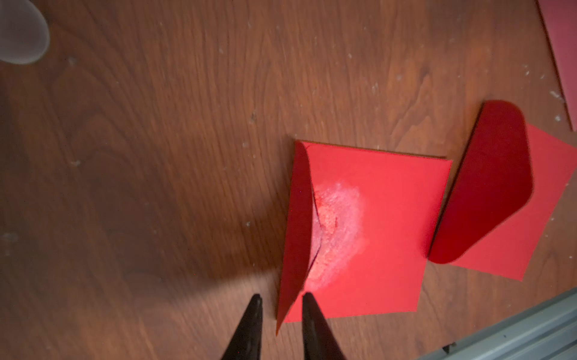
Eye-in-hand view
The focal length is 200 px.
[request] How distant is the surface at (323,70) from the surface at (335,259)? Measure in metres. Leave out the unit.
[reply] 0.109
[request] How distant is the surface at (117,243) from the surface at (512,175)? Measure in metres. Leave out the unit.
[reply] 0.225
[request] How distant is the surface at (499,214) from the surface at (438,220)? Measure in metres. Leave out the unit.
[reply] 0.035
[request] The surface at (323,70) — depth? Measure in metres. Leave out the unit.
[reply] 0.115
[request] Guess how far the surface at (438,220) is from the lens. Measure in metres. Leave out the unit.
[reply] 0.150
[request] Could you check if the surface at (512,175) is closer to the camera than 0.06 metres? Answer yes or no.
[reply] No
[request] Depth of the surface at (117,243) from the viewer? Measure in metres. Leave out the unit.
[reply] 0.107
